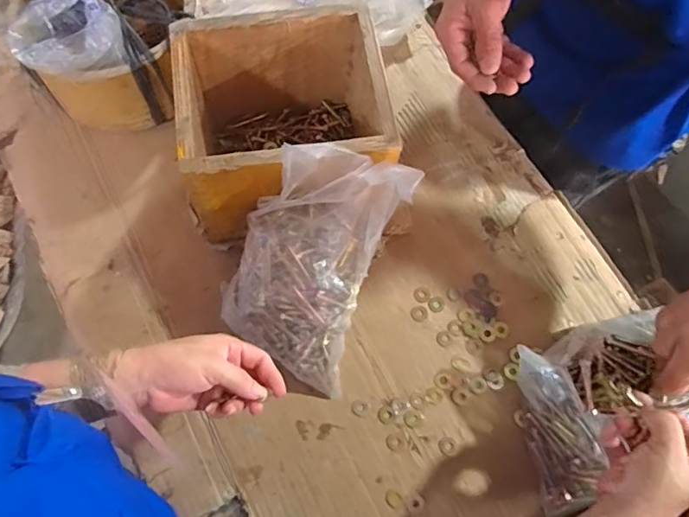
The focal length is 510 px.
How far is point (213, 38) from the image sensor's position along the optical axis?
521mm

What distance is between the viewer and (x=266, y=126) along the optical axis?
65.6 cm

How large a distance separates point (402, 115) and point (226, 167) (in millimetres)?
333

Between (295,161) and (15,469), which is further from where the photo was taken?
(295,161)

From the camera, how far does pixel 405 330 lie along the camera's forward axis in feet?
1.97

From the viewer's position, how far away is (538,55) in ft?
2.07

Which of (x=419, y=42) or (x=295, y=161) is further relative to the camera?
(x=419, y=42)

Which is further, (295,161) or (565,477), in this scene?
(565,477)

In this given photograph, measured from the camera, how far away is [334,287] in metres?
0.51

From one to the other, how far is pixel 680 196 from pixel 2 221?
2.22 meters

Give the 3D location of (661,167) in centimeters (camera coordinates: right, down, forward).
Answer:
(42.4, -12.2, 70.4)

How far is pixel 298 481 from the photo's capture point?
0.54m

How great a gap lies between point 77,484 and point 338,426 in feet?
1.14

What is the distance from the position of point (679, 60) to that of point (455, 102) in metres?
0.27

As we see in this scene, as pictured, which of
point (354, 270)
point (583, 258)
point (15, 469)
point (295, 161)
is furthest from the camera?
point (583, 258)

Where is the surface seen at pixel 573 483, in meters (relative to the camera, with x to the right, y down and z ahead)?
(0.233, 0.230, 0.530)

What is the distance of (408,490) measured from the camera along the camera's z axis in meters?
0.54

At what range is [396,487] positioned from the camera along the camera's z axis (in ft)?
1.76

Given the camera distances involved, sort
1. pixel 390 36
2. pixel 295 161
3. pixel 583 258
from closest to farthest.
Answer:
pixel 295 161 < pixel 583 258 < pixel 390 36

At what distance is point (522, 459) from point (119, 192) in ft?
1.90

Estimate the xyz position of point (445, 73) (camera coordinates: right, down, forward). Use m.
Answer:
(0.144, -0.267, 0.736)

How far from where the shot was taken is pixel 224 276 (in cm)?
59.9

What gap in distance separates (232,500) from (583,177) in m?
0.58
